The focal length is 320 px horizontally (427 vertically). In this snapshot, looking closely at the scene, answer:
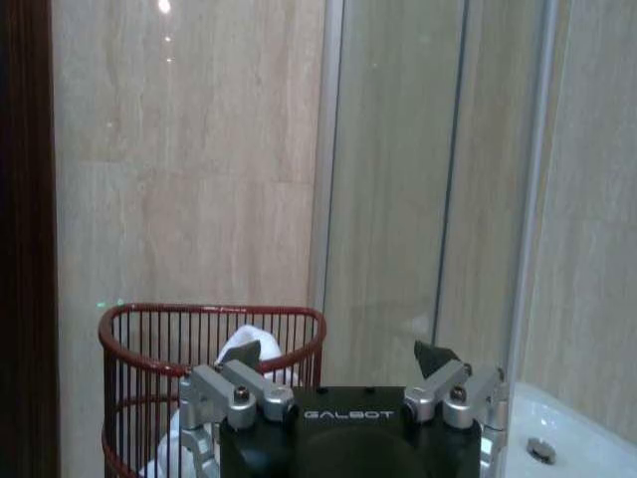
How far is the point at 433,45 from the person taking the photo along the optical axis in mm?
488

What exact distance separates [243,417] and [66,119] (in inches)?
26.12

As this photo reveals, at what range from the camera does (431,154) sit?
486 millimetres

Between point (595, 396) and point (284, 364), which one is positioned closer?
point (284, 364)

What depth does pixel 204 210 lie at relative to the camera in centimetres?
69.3

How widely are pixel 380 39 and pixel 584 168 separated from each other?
0.797 meters

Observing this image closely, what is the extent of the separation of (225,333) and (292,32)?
520 millimetres

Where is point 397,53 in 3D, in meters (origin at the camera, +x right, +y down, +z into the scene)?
(0.128, -0.247, 0.565)

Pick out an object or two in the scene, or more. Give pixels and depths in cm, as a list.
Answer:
- hamper [150, 338]: 64.9 cm

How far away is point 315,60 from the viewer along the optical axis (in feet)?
2.478

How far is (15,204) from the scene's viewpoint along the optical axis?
0.555 meters

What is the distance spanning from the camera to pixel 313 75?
2.483 ft

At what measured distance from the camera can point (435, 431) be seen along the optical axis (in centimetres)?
13.7

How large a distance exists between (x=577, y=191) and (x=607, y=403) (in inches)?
18.45

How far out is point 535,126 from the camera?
381 mm

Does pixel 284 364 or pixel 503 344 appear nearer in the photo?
pixel 503 344

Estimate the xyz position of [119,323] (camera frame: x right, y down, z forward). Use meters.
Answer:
(-0.391, 0.115, 0.616)
